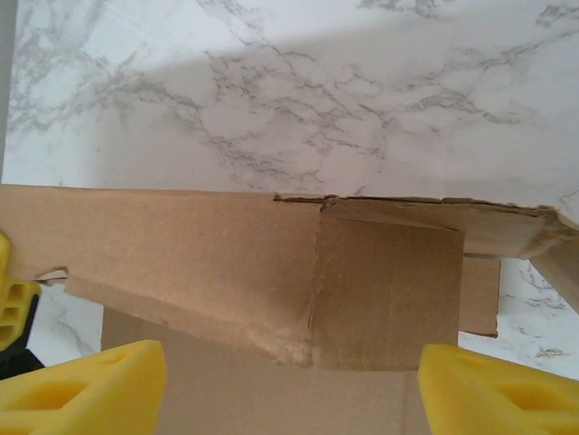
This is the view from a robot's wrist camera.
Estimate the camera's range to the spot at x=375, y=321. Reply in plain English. About 4.1 inches.
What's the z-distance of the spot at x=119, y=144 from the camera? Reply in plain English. Estimated at 15.9 inches.
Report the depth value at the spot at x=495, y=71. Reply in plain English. Looks like 8.7 inches.
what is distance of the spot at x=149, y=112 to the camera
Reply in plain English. I'd estimate 14.9 inches.
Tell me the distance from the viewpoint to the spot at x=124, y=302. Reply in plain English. Roughly 5.7 inches.
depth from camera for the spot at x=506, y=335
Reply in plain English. 8.3 inches, roughly.
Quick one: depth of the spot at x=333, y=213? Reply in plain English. About 3.8 inches.
